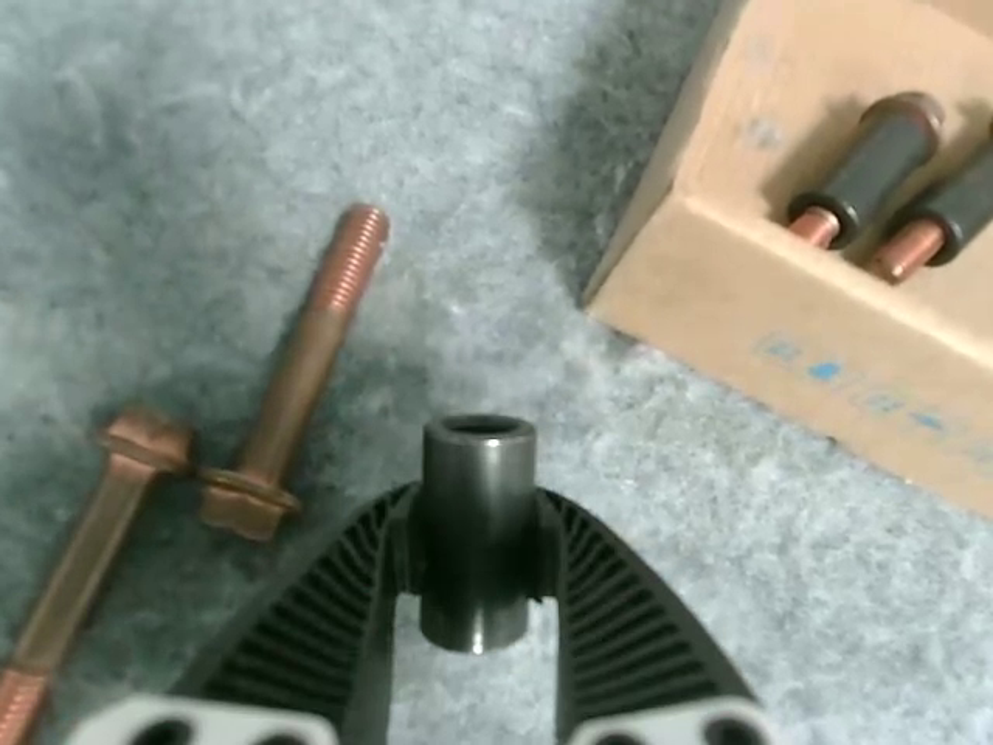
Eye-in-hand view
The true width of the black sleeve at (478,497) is 2.0 centimetres.
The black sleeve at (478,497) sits 10.9 centimetres from the camera.
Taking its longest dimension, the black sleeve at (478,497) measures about 3.8 centimetres.
